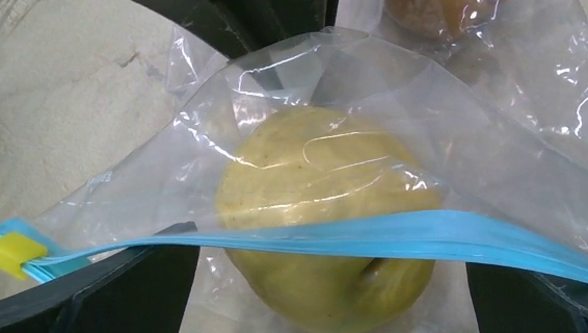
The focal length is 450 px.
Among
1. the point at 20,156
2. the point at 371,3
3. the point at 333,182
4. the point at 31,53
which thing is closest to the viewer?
the point at 333,182

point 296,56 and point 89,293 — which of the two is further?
point 296,56

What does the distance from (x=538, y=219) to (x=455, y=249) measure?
0.304 ft

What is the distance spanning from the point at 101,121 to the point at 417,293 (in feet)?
0.647

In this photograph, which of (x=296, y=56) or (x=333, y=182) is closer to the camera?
(x=333, y=182)

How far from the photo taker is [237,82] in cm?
14.5

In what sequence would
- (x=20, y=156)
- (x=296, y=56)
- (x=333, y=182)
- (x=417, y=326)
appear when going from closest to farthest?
(x=333, y=182) < (x=296, y=56) < (x=417, y=326) < (x=20, y=156)

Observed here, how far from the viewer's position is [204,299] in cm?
19.5

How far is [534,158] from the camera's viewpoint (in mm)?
176

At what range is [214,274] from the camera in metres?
0.199

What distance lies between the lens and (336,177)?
11.8 cm

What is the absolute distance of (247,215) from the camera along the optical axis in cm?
12.0

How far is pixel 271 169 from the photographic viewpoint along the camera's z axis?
0.408 feet

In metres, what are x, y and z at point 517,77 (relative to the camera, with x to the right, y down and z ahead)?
(0.104, -0.041, 0.195)

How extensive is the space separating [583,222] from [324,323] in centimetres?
10.8

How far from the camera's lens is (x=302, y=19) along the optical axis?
129 mm

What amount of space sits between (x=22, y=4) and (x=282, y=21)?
276 millimetres

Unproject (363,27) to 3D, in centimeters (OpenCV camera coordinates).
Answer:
(3.6, -7.2, 22.8)

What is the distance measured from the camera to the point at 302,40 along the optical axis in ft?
0.448

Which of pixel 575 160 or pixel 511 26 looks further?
pixel 511 26

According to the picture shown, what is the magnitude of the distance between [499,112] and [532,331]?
0.400 ft

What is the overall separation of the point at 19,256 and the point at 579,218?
0.193 meters

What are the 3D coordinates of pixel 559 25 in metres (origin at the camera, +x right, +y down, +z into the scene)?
(0.127, -0.068, 0.199)
